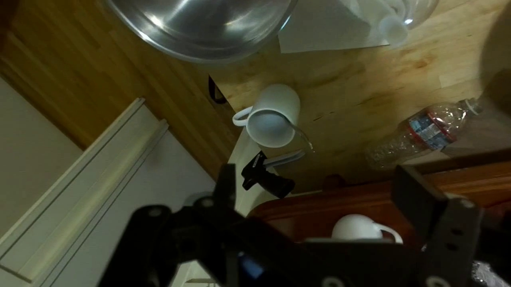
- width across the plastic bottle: 7.1 centimetres
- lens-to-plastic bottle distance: 46.2 centimetres
